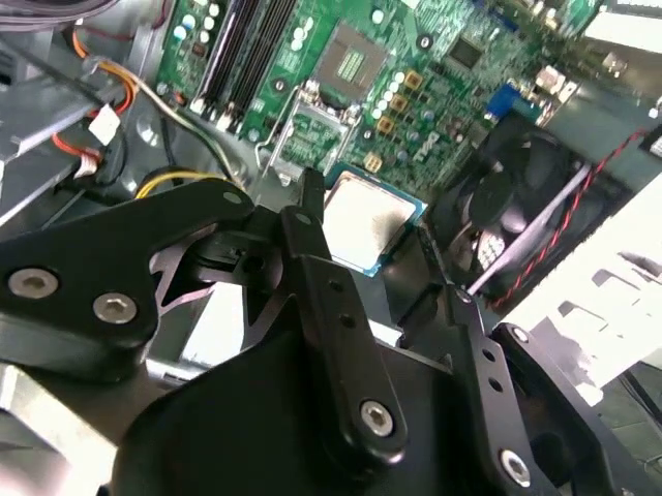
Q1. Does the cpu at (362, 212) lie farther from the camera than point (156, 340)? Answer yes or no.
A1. no

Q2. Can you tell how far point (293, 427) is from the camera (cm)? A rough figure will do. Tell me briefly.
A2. Point (293, 427) appears at a camera distance of 6 cm.

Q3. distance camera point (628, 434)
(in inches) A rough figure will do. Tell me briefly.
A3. From where the picture was taken, point (628, 434) is about 85 in away.

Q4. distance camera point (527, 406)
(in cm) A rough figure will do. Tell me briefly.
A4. Measured from the camera, point (527, 406) is 10 cm away.

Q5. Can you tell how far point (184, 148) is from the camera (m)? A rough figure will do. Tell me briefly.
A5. The range from the camera to point (184, 148) is 0.33 m.

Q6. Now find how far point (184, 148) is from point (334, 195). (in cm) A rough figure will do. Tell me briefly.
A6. Straight-line distance, point (334, 195) to point (184, 148): 23 cm.

